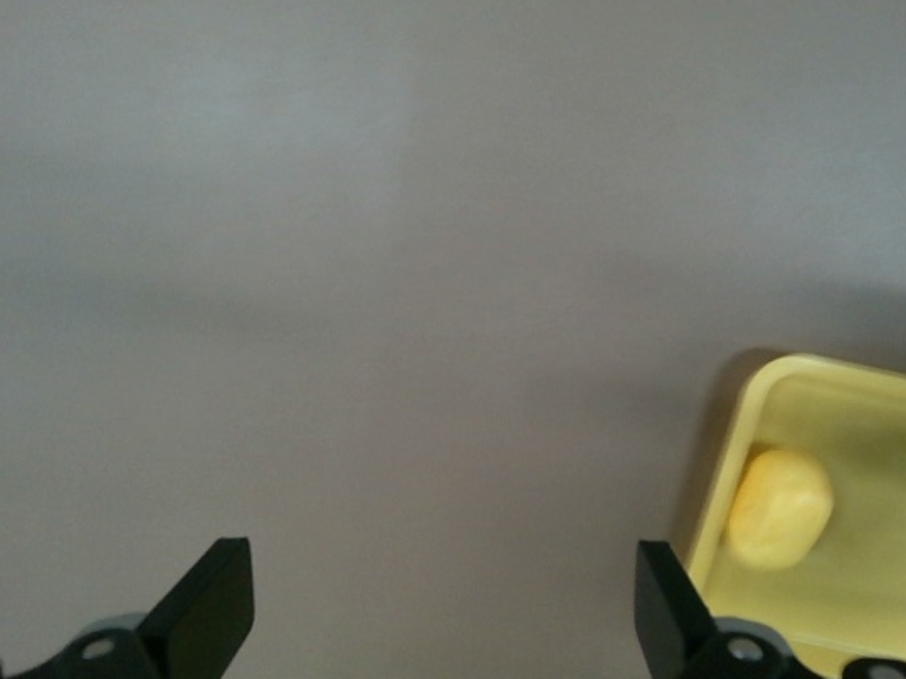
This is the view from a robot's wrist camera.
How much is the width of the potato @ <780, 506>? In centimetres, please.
Edge to edge, the potato @ <780, 506> spans 6.3 centimetres.

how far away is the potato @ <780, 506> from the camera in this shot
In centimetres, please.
The estimated depth of the potato @ <780, 506> from the camera is 45.0 centimetres.

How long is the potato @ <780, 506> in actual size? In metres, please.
The true length of the potato @ <780, 506>, not its pixel size, is 0.090 metres.

